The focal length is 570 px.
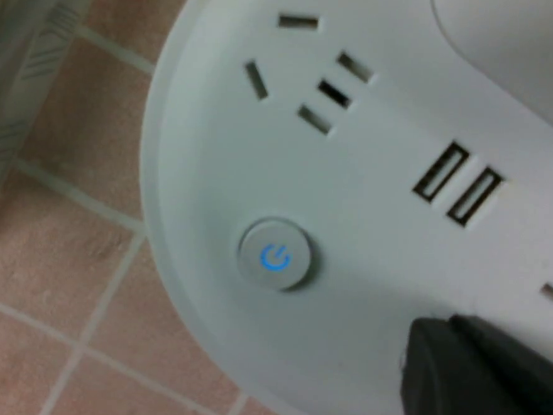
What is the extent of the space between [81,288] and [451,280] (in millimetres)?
96

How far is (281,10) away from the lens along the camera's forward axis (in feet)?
0.362

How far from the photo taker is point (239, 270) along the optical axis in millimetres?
121

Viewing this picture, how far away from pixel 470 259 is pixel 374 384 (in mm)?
35

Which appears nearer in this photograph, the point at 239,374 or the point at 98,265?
the point at 239,374

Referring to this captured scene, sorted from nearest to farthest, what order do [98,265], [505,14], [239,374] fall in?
1. [505,14]
2. [239,374]
3. [98,265]

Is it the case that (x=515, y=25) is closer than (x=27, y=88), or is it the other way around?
(x=515, y=25)

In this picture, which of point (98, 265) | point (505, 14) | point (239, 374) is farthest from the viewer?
point (98, 265)

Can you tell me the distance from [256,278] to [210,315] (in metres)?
0.015

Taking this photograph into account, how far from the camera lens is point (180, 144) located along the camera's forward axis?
11.8 cm

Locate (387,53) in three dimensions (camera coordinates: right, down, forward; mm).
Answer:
(21, -29, 111)

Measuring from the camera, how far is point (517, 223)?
11.9cm

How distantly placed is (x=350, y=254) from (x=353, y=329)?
1.7cm

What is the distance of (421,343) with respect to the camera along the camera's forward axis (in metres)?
0.113

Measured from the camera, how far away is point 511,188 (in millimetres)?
117

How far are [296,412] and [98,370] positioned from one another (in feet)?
0.201

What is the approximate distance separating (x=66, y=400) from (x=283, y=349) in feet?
0.249

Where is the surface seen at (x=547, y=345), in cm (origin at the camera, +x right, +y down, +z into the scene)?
(5.7, 2.9, 12.5)

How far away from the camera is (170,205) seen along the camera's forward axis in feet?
0.396

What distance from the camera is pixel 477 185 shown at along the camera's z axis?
0.117m

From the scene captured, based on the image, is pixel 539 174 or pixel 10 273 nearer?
pixel 539 174

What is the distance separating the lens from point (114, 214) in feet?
0.493

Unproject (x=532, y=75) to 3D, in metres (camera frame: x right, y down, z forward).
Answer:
(0.047, -0.024, 0.110)
